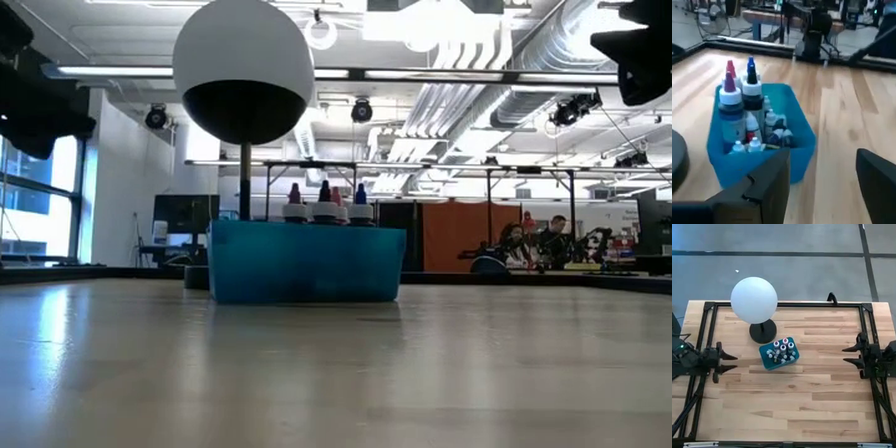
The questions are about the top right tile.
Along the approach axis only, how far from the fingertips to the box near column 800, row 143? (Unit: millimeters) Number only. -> 190
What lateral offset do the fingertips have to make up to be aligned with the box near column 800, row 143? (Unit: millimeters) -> 21 to the left
